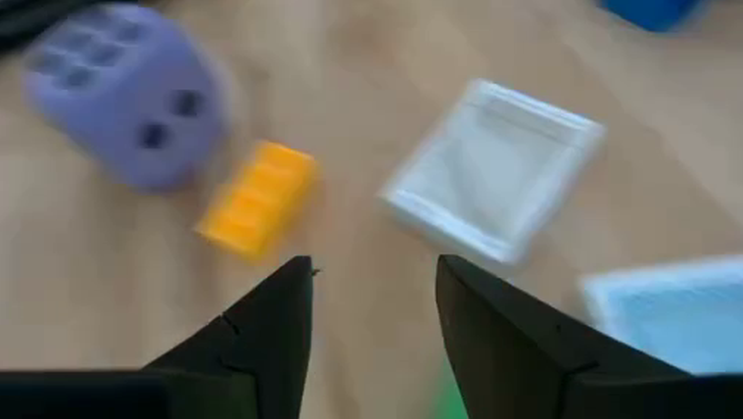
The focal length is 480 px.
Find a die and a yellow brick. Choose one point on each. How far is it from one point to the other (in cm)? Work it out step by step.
Die: pixel (137, 88), depth ~ 24.4 cm
Yellow brick: pixel (256, 197), depth ~ 25.0 cm
Gap in the image plane ~ 8.2 cm
Depth gap = 25.0 - 24.4 = 0.6 cm
Distance = sqrt(gap in the image plane**2 + depth gap**2) = sqrt(8.2**2 + 0.6**2) = 8.2 cm
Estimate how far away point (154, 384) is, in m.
0.035
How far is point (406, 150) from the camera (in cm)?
27.0
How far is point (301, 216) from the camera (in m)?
0.261
